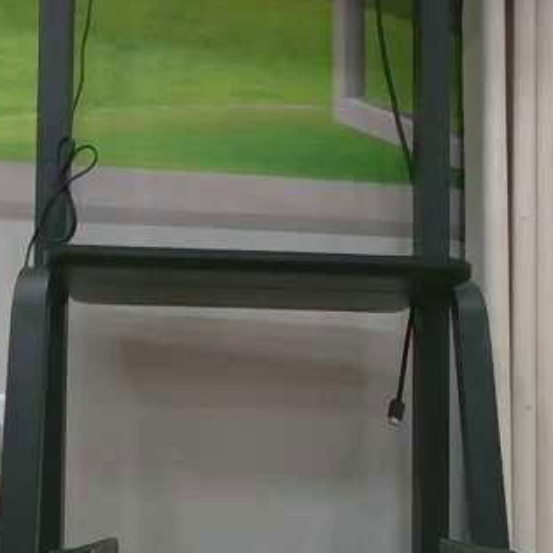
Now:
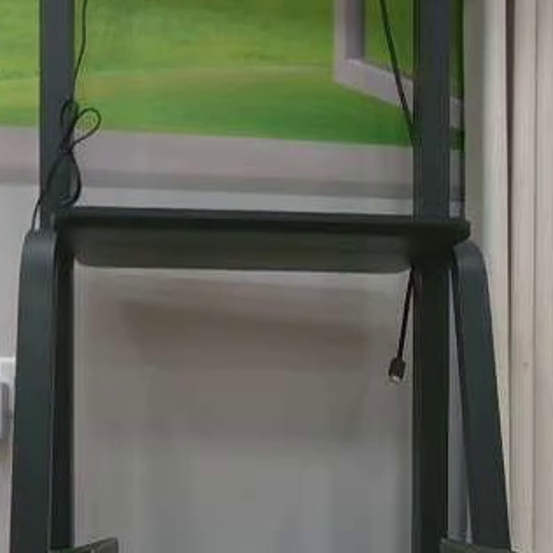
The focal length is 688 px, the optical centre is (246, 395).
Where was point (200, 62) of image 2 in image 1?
[199, 100]
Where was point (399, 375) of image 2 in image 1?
[399, 416]
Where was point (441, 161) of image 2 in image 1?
[441, 203]
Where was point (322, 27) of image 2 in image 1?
[322, 66]
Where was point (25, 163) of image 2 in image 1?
[21, 199]
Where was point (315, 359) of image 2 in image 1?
[313, 398]
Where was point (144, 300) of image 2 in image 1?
[139, 337]
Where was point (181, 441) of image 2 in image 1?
[175, 481]
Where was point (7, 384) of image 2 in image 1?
out of view
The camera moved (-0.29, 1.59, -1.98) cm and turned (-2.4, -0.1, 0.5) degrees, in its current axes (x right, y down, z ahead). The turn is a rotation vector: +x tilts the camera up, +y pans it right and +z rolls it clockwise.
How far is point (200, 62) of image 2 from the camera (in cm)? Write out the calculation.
Same point in image 1: (199, 100)
Lens distortion: small
With the camera's turn undone = (199, 100) rotated by (2.4, 0.1, -0.5) degrees = (197, 66)
Shift in y = 66 - 62 = 4 px, too small to triangulate
Depth by eye ≈ 105.1 cm
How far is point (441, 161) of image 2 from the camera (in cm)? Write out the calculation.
Same point in image 1: (441, 203)
Lens distortion: small
With the camera's turn undone = (441, 203) rotated by (2.4, 0.1, -0.5) degrees = (443, 170)
Shift in y = 170 - 161 = 9 px, too small to triangulate
Depth by eye ≈ 96.1 cm
